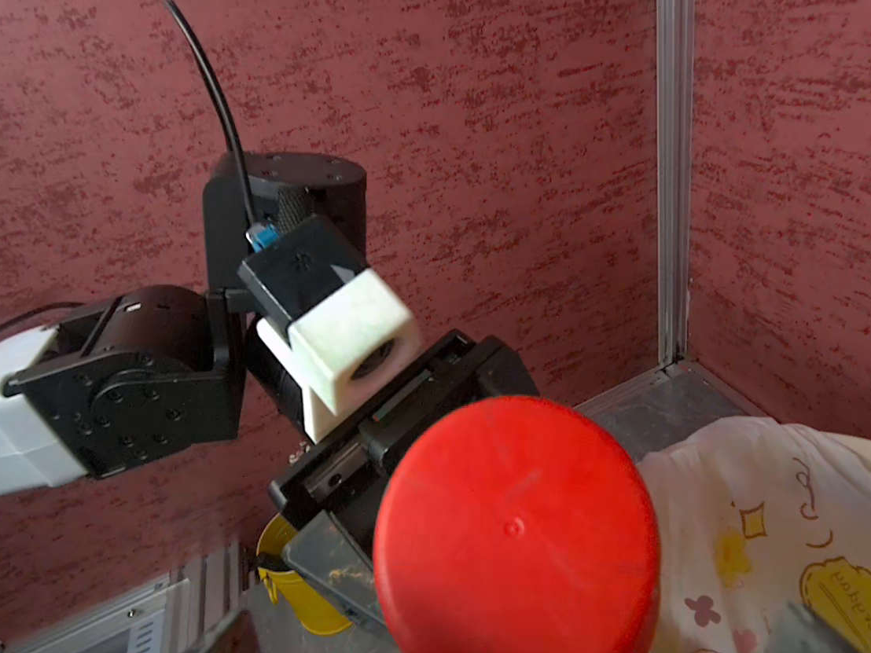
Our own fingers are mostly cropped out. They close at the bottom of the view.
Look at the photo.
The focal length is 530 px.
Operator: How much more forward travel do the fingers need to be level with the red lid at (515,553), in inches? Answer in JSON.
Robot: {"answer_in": 0.8}
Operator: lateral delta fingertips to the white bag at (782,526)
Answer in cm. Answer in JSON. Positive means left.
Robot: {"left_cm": -17.2}
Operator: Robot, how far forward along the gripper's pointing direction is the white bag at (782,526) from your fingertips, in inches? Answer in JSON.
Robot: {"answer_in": 7.5}
